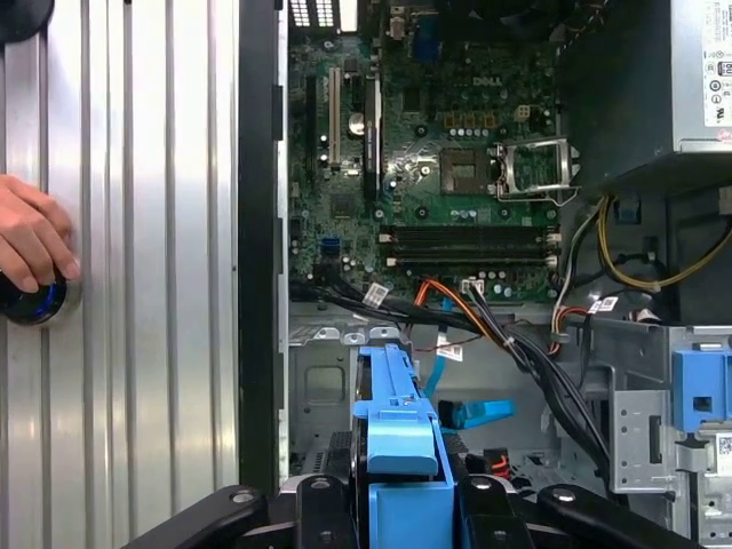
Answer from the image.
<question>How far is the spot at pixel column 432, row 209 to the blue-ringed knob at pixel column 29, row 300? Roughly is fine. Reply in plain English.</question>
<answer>About 358 mm, straight-line.</answer>
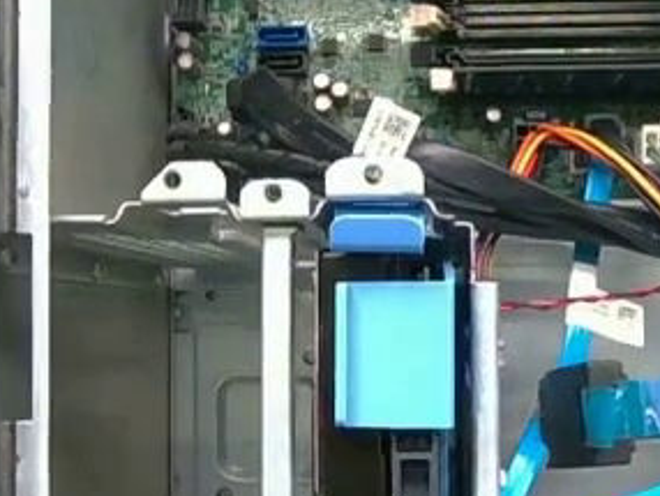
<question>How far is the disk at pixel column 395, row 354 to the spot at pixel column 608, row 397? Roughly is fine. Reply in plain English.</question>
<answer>About 95 mm, straight-line.</answer>
